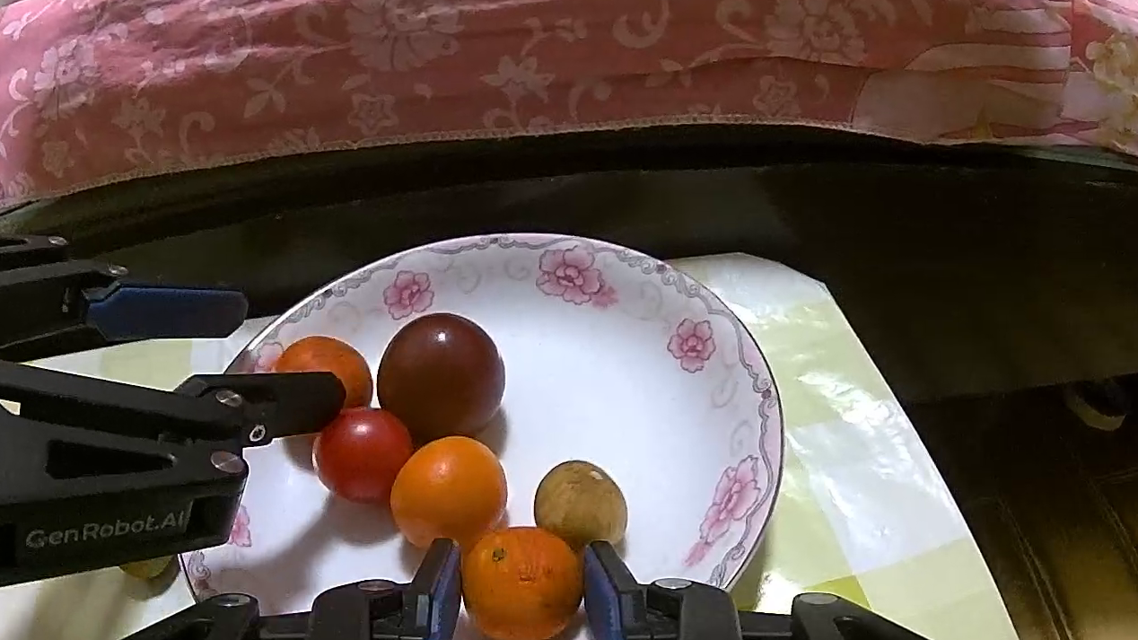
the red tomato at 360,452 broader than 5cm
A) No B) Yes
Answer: A
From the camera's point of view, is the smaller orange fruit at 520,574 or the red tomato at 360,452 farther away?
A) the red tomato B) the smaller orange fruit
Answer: A
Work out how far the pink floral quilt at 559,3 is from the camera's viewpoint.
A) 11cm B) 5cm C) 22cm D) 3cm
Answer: C
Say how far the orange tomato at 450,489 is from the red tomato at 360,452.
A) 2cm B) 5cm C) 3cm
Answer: C
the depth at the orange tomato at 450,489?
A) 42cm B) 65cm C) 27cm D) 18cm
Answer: D
